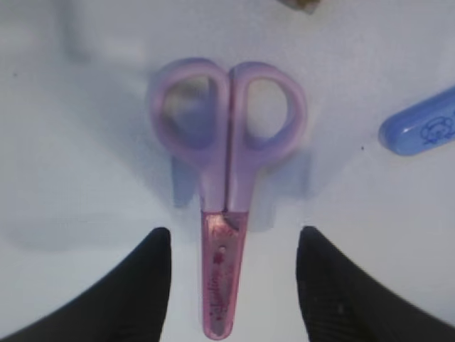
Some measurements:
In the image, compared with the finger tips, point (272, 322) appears lower.
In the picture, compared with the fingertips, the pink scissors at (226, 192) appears higher.
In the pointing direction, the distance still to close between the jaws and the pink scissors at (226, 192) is 0.02 meters.
